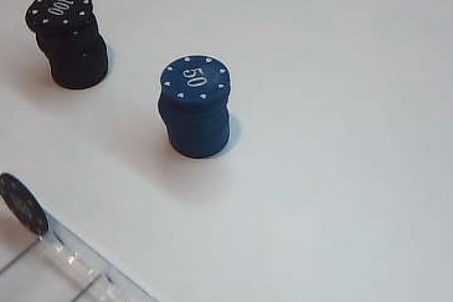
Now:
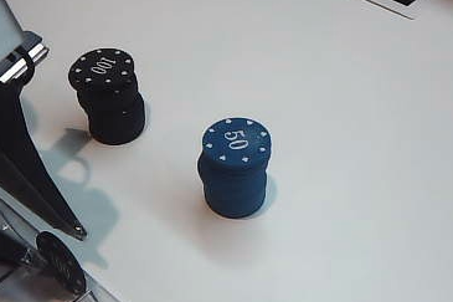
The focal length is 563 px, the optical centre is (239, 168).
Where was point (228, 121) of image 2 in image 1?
[187, 59]
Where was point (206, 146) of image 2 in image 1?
[164, 84]
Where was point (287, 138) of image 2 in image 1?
[252, 79]
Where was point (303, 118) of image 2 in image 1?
[268, 59]
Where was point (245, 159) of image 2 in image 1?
[203, 96]
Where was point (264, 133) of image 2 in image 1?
[223, 70]
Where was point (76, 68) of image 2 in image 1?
[33, 10]
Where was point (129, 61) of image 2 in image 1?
[87, 2]
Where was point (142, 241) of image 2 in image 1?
[105, 183]
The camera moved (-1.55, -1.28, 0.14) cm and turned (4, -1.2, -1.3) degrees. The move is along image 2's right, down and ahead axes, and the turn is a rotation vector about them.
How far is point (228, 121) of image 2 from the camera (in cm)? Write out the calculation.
Match in image 1: (187, 59)
Lens distortion: small
Corrected for the turn = (187, 59) rotated by (-4, 1.2, 1.3) degrees = (201, 98)
Shift in x = 201 − 228 = -27 px
Pixels from centre = 201 − 239 = -38 px
Depth = (focal length × move right − pixels from centre × move ahead) / shift = (563 × (-1.55) − (-38) × 0.14) / (-27) = (-872.65 − (-5.32)) / (-27) = -867.33 / (-27) = 32.1 cm
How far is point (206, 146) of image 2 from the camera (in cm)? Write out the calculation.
Match in image 1: (164, 84)
Lens distortion: small
Corrected for the turn = (164, 84) rotated by (-4, 1.2, 1.3) degrees = (178, 122)
Shift in x = 178 − 206 = -28 px
Pixels from centre = 178 − 239 = -61 px
Depth = (focal length × move right − pixels from centre × move ahead) / shift = (563 × (-1.55) − (-61) × 0.14) / (-28) = (-872.65 − (-8.54)) / (-28) = -864.11 / (-28) = 30.9 cm
